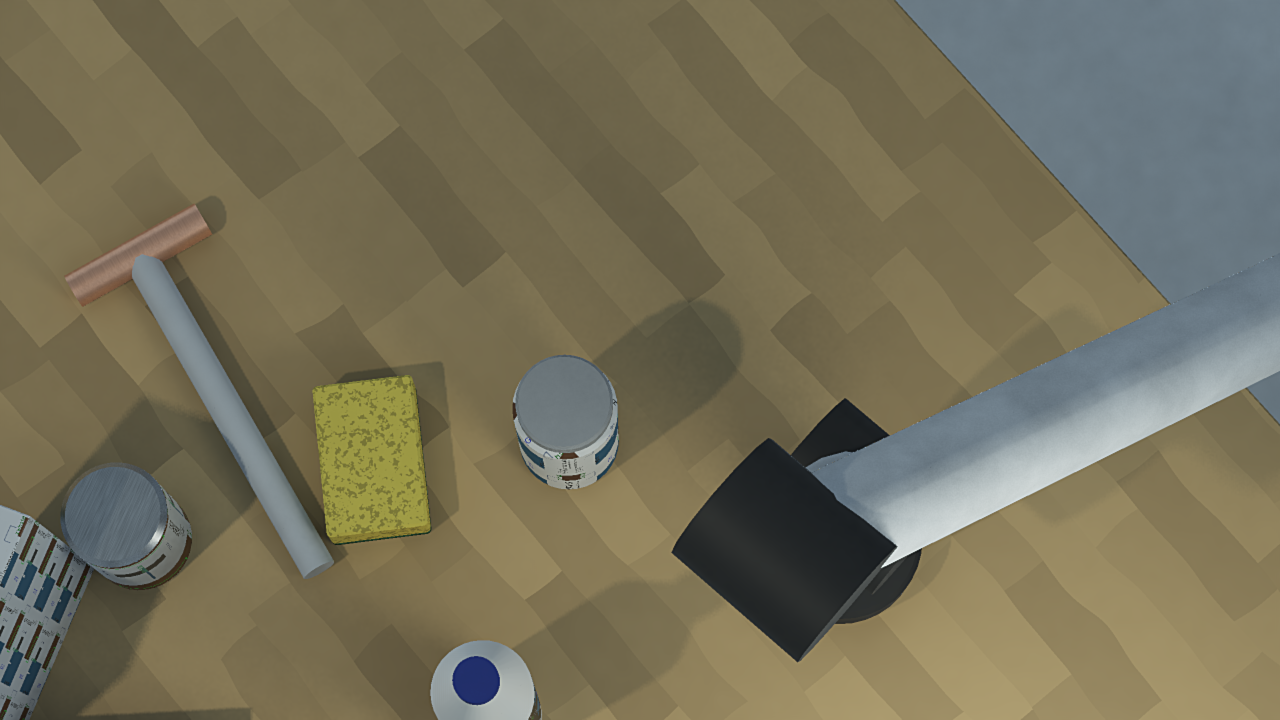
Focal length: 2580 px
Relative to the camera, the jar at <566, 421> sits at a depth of 1.77 metres.
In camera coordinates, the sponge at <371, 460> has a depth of 1.86 metres.
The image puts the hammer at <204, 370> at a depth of 1.89 metres.
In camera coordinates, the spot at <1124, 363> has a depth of 1.58 metres.
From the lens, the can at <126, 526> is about 1.78 metres away.
